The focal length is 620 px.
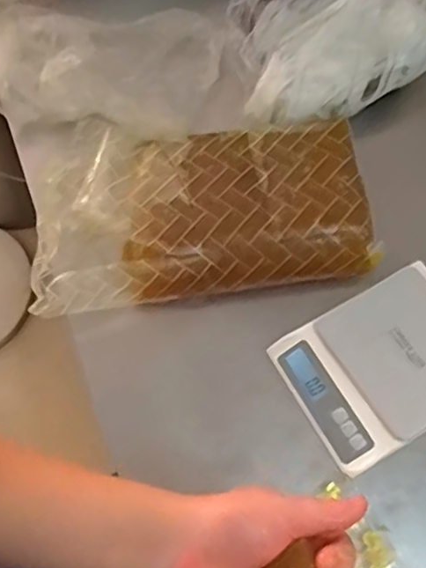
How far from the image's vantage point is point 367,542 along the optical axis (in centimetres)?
56.3

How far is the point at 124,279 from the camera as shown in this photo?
2.039 feet

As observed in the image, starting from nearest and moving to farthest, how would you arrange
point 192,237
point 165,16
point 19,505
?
point 19,505 < point 192,237 < point 165,16

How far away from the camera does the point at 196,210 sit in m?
0.634

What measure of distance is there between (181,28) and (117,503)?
62.5 cm

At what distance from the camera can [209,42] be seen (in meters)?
0.795

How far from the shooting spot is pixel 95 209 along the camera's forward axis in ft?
2.132

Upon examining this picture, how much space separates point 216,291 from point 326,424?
172 millimetres

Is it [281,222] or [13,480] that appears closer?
[13,480]

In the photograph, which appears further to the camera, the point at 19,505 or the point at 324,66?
the point at 324,66

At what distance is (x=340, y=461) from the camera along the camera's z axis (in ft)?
1.943

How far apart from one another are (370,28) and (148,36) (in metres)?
0.276

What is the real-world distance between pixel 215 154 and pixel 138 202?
0.098 metres

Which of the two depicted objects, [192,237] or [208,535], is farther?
[192,237]

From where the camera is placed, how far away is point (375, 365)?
0.611m

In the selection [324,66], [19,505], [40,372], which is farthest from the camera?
[40,372]

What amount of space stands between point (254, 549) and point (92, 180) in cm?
41.7

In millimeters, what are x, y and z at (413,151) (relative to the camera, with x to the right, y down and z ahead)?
(234, -154, 730)

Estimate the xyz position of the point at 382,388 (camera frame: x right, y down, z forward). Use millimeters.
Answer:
(164, 101, 602)

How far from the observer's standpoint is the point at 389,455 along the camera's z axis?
0.598 metres

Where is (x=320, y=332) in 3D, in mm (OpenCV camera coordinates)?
(109, 49, 632)

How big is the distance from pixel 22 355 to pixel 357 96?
3.508 feet

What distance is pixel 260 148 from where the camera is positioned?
675mm
